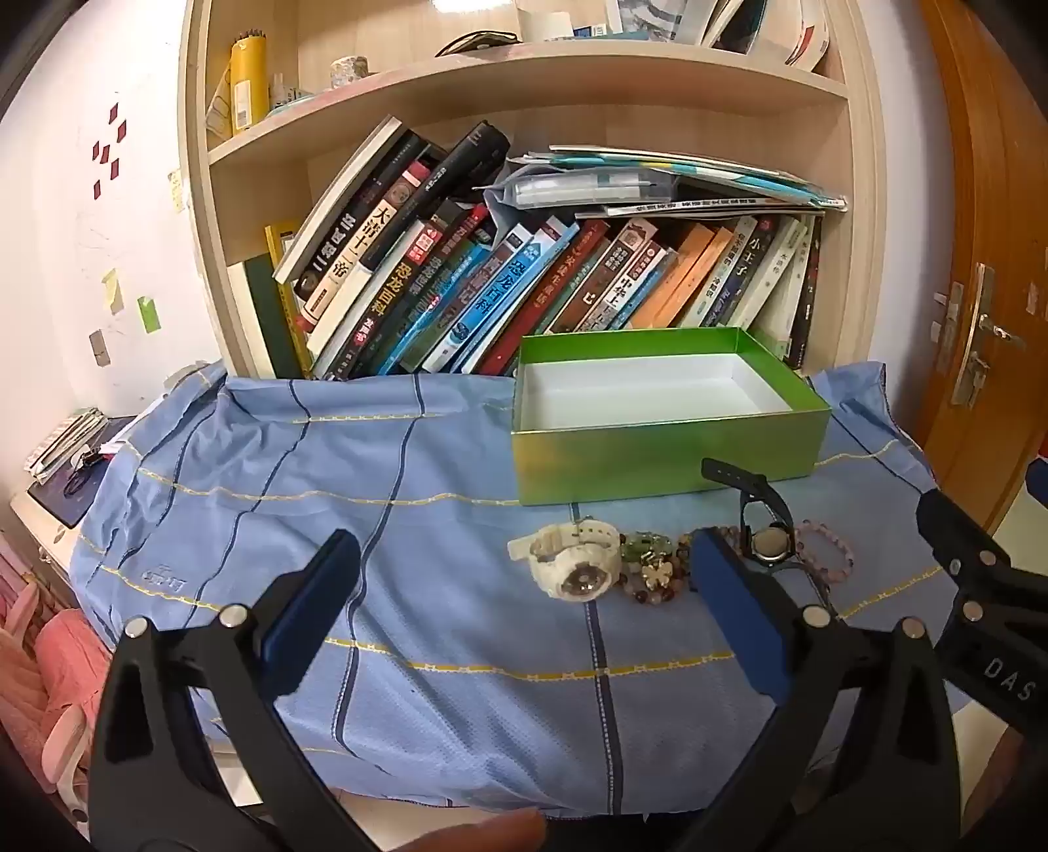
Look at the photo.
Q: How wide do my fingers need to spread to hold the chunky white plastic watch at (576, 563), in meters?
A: Looks like 0.057 m.
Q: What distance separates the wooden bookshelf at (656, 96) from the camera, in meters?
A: About 0.402 m.
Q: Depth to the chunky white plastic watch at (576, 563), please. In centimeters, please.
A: Close to 23.2 cm.
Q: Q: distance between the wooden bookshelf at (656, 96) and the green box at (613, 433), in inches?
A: They're about 19.0 in apart.
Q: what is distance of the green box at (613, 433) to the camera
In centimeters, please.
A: Close to 28.7 cm.
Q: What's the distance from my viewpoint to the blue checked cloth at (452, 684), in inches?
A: The blue checked cloth at (452, 684) sits about 7.6 in away.
